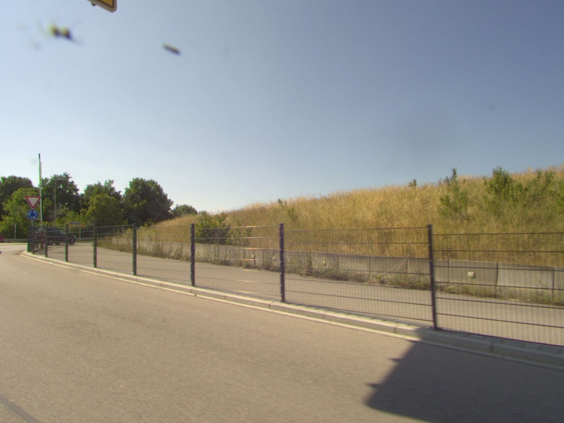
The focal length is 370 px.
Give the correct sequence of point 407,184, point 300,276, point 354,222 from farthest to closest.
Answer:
point 407,184 → point 354,222 → point 300,276

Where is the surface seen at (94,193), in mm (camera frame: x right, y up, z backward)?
(-39637, 3717, -74733)

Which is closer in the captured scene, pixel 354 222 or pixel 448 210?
pixel 448 210

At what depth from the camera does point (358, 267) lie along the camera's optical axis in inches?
419

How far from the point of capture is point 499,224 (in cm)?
1420

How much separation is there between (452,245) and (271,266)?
6324 mm

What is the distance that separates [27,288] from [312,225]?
13483 mm

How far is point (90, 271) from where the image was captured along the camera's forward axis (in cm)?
1078

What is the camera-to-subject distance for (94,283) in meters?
8.62

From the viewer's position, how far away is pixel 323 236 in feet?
55.8

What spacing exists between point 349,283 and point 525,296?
12.8ft

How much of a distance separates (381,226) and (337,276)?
18.4ft

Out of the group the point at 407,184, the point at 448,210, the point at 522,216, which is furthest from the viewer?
the point at 407,184

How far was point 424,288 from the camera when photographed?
930 cm

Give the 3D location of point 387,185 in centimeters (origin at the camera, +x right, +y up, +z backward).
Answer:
(647, 152, -2304)

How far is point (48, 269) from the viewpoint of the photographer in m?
11.0

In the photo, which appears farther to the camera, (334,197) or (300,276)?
(334,197)

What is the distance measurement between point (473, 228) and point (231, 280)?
8.45 meters

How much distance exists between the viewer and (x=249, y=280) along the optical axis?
976 cm

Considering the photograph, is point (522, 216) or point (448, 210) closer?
point (522, 216)

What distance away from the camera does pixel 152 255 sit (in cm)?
1771

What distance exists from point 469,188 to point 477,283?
11148 millimetres

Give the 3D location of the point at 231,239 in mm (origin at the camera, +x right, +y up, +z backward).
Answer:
(-2741, -1436, -19515)
